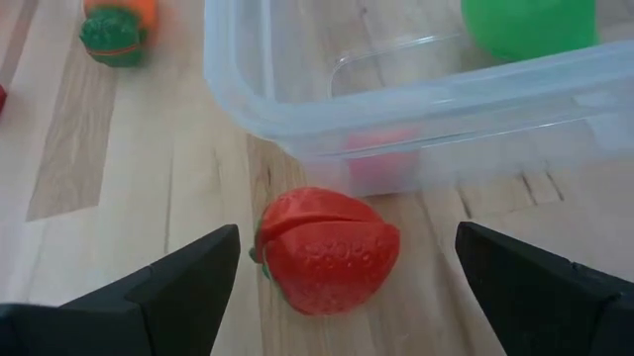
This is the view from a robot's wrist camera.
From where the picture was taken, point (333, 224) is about 10 cm away.
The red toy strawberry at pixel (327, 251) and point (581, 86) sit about 7 cm from each other.
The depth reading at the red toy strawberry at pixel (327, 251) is 10 cm.
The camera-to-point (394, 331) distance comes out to 12 cm.
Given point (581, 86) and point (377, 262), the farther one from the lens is point (377, 262).
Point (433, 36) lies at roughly 18 cm from the camera.
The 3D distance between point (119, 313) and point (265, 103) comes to 5 cm.
